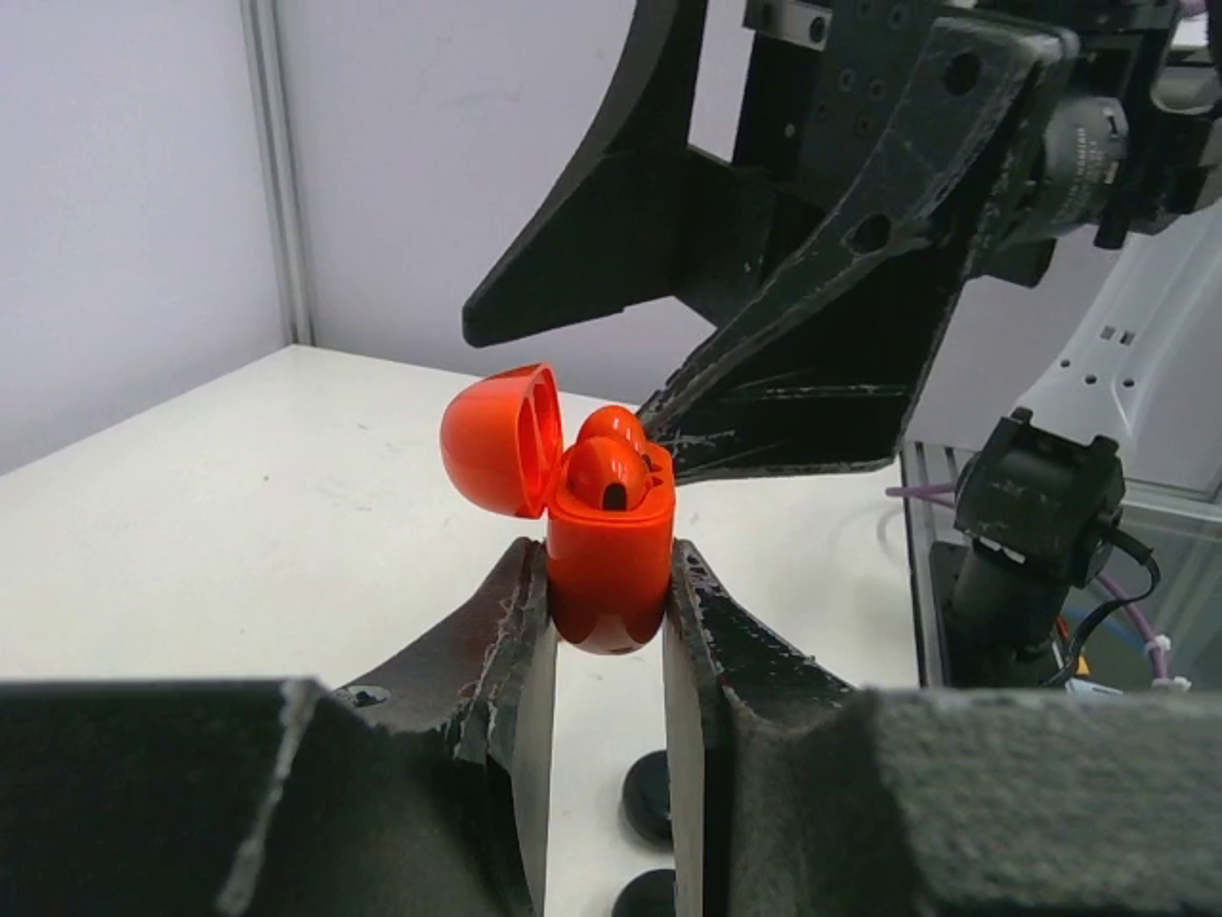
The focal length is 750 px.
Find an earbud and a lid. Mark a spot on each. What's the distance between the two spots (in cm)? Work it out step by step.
Earbud: at (608, 476), depth: about 11.6 cm
Lid: at (503, 440), depth: about 11.4 cm
Gap in the image plane: about 1.7 cm
Depth gap = 11.6 - 11.4 = 0.2 cm
Total distance = sqrt(gap in the image plane^2 + depth gap^2) = sqrt(1.7^2 + 0.2^2) = 1.7 cm
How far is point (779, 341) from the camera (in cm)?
17.3
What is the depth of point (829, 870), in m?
0.04
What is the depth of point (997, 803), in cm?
3.1
